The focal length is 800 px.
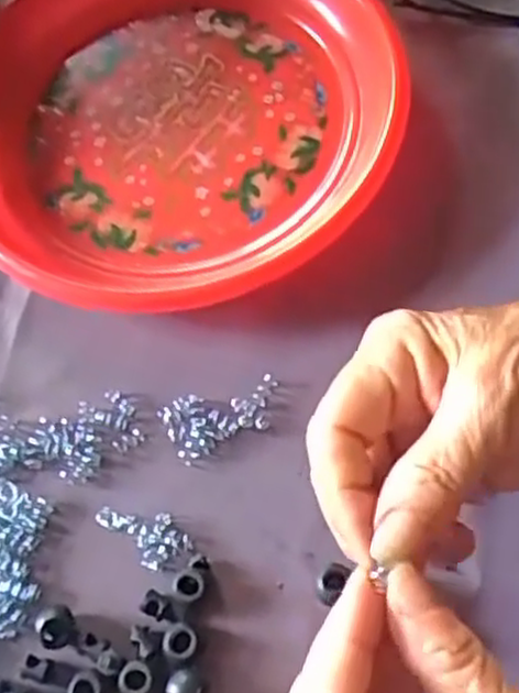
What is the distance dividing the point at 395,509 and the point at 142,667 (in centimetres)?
12.7

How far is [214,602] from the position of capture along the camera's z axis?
32.2 centimetres

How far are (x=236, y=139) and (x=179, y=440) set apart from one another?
0.505 ft

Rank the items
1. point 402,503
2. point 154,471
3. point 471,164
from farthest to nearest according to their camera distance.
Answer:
1. point 471,164
2. point 154,471
3. point 402,503

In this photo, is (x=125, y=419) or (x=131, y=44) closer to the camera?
(x=125, y=419)

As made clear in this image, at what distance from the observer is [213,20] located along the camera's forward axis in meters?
0.426

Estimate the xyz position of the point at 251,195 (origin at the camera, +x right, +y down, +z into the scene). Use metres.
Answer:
(-0.004, -0.074, 0.385)

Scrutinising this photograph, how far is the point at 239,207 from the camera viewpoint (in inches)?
15.11

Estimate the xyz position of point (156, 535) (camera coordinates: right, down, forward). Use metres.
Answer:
(-0.041, 0.075, 0.330)

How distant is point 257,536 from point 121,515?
5.6 centimetres

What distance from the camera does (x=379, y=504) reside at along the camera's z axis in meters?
0.245

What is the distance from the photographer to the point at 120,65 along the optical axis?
42.1 cm

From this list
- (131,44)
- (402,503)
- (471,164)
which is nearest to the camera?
(402,503)

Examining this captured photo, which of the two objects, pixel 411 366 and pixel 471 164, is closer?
pixel 411 366

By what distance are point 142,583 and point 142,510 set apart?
0.096 ft

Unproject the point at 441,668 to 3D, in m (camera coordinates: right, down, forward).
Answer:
(0.050, 0.088, 0.225)

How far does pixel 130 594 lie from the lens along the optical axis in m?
0.322

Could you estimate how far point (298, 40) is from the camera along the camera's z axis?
42.4 centimetres

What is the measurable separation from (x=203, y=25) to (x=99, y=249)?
0.467 feet

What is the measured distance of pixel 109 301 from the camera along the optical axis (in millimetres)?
351

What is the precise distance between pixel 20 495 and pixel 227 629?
102 mm

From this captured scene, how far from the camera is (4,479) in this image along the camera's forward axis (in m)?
0.345

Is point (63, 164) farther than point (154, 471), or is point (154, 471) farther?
point (63, 164)
